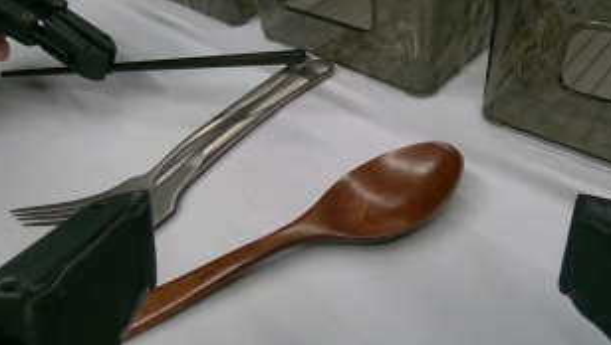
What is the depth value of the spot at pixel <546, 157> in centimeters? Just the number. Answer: 19.3
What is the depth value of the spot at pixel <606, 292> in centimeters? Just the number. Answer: 7.4
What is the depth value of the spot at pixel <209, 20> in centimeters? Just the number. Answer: 36.5
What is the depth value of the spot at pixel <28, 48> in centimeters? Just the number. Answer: 38.7
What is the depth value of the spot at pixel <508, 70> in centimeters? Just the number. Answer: 19.6
